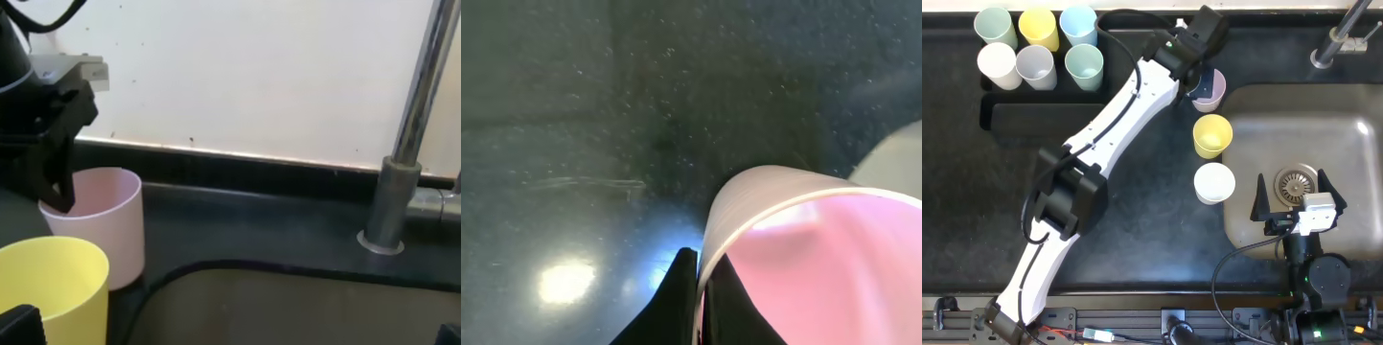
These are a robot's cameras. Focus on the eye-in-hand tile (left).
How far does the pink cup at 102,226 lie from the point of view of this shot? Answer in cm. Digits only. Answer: 29.5
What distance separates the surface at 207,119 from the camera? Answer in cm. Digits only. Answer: 48.0
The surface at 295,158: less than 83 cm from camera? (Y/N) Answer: Y
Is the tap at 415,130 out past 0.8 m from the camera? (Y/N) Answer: N
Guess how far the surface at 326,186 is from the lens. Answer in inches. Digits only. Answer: 18.9
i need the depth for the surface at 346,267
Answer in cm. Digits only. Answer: 37.1
